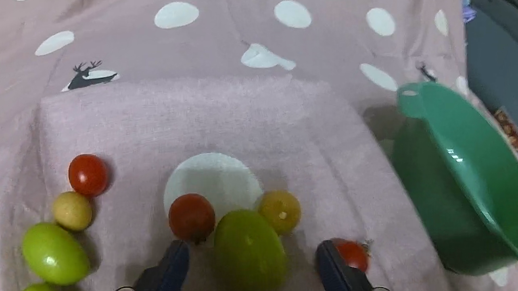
Width of the large dark tomato at (191,216) please. Answer in centimeters. A rough figure will do. Return JSON.
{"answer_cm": 3}

How far are the large dark tomato at (191,216) and the dark red tomato at (88,171) from each other in centimeters? A rough figure will do. Return JSON.
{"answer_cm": 8}

